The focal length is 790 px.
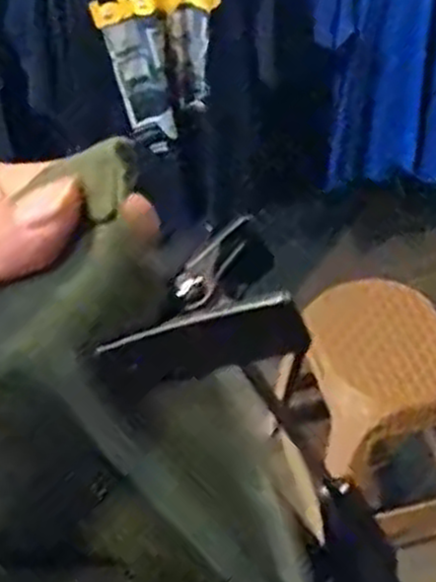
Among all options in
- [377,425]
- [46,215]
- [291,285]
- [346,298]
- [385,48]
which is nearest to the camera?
[46,215]

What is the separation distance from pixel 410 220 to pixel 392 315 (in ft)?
2.49

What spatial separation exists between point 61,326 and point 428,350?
1.33 m

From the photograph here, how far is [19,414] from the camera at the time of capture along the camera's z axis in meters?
0.21

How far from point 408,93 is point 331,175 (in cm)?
26.9

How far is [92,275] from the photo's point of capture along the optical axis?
0.18 m

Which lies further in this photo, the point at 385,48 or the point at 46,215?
the point at 385,48

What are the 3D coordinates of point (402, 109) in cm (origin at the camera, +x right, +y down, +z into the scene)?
(43.8, -43.0, 181.5)

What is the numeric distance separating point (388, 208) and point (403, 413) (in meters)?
0.81

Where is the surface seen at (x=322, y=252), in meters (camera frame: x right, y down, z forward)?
(0.292, -0.110, 2.191)

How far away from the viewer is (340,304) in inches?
60.01

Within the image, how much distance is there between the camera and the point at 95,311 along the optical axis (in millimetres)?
184

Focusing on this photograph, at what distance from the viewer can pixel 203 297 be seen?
18.5cm

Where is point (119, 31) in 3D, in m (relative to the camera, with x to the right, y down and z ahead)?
(-0.183, -0.483, 1.440)

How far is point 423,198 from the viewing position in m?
2.05

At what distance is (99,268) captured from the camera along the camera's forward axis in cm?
17.9

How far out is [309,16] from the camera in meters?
1.61

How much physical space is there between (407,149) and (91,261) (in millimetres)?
1839

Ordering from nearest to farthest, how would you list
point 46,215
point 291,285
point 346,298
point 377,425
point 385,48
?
point 46,215 → point 377,425 → point 346,298 → point 385,48 → point 291,285

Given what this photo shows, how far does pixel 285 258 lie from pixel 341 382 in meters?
0.81

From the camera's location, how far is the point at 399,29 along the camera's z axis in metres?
1.68

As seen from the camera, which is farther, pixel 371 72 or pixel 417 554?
pixel 371 72

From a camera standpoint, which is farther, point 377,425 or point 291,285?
point 291,285
